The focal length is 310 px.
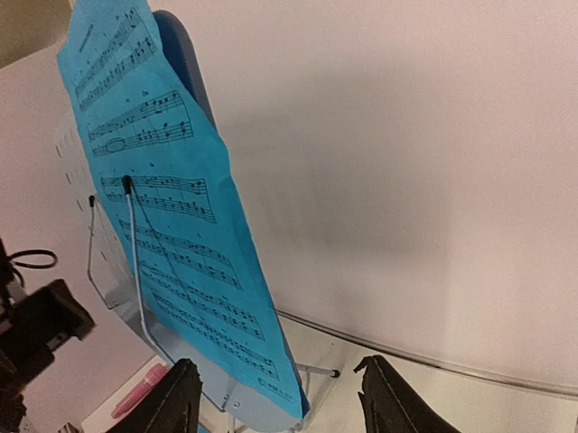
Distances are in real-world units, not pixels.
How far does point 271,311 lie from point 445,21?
360 millimetres

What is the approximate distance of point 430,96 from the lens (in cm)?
34.5

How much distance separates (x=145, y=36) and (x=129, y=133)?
6.8 centimetres

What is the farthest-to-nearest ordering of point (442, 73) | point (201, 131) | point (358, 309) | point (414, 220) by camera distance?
point (358, 309) > point (414, 220) > point (442, 73) > point (201, 131)

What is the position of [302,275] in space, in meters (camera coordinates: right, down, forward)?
(0.049, 0.141, 0.737)

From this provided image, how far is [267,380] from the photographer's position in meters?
0.20

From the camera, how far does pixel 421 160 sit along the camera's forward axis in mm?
402

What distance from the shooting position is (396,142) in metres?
0.41

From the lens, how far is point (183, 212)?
0.546 feet

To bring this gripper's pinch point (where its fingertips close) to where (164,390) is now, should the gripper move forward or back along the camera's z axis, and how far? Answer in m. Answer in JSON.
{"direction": "back", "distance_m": 0.022}

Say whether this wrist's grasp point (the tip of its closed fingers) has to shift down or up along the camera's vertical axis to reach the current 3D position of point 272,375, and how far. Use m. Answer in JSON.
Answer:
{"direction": "down", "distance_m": 0.055}

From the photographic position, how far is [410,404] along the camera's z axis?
6.3 cm

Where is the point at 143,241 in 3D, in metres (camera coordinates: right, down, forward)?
(-0.115, 0.020, 0.238)

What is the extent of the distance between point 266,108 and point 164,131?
0.41 metres

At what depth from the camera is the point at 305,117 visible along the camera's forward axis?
0.49 m

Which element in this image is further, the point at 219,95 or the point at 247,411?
the point at 219,95

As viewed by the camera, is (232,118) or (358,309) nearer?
(232,118)

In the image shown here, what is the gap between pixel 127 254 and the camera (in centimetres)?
29.0

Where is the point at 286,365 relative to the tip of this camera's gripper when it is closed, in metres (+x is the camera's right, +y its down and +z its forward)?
(0.003, 0.038, 0.079)

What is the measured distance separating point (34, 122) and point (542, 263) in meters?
1.08

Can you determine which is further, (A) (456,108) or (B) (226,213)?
(A) (456,108)

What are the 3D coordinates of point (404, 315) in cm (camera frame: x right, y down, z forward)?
(25.1, 20.3, 58.7)

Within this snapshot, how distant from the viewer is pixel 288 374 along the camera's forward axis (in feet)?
0.58

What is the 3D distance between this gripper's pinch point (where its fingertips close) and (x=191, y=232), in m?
0.10

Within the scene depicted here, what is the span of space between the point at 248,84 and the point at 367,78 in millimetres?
227

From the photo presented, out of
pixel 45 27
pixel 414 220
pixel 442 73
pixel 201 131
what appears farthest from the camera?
pixel 45 27

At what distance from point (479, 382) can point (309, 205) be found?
526 millimetres
